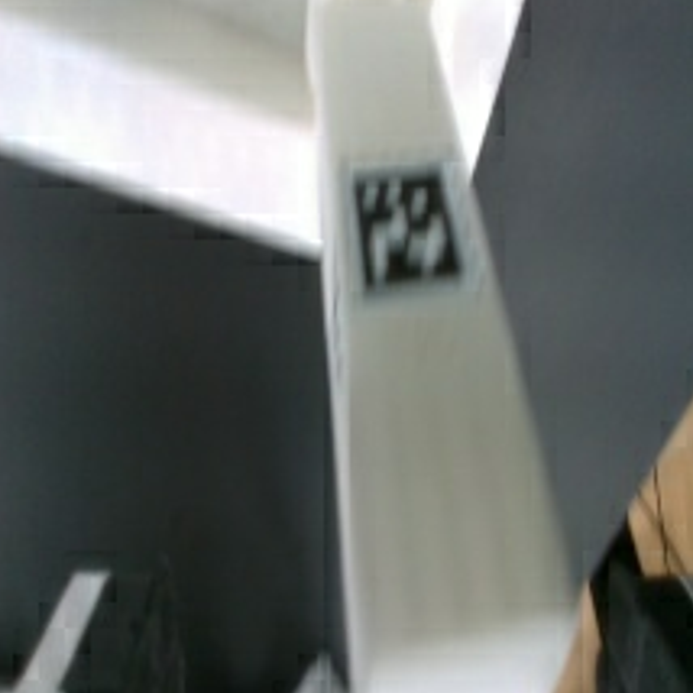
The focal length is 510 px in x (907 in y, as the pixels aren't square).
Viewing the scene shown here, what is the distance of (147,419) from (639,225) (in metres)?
0.240

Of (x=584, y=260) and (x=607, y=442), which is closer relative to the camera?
(x=584, y=260)

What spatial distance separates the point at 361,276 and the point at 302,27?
97mm

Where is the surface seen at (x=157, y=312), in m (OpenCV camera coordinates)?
(-0.087, -0.009, 0.236)

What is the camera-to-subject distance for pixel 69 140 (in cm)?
16.7

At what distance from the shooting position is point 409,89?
12.3cm

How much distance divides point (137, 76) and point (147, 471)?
0.158 m

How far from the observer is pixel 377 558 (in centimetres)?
7.6

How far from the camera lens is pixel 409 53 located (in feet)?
0.423

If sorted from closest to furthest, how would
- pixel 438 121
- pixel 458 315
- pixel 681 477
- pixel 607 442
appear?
1. pixel 458 315
2. pixel 438 121
3. pixel 607 442
4. pixel 681 477

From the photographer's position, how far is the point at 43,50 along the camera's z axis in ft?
0.505

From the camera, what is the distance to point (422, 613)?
0.074 m

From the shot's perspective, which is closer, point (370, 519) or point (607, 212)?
point (370, 519)

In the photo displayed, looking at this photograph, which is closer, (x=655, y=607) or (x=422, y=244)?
(x=655, y=607)

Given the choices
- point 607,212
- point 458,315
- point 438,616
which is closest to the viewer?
point 438,616

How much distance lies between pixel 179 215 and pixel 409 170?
0.437 feet

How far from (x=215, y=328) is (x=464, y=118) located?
0.131 meters

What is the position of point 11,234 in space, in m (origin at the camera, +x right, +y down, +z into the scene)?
(-0.140, -0.026, 0.216)

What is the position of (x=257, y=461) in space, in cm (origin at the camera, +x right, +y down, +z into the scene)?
(-4.9, 3.6, 28.2)

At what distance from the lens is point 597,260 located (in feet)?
0.758

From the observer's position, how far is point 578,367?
259 mm

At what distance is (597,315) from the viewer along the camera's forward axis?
0.803 feet

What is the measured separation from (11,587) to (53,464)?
0.281 feet
